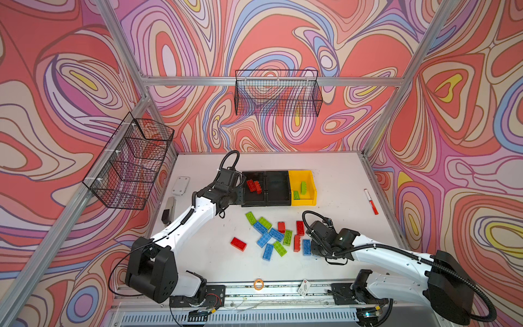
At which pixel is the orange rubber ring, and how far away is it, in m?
(258, 280), 0.771 m
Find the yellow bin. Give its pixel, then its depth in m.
(296, 178), 1.078 m
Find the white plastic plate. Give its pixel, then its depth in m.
(181, 183), 1.073 m
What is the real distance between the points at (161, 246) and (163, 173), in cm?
81.6
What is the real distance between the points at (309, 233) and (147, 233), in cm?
76.7
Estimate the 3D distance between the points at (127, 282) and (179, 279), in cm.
12.5
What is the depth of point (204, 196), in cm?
58.3
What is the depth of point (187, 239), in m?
0.498
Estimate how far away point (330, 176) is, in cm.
113.1
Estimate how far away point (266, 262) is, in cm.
82.8
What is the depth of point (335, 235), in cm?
65.8
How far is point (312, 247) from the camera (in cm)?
75.4
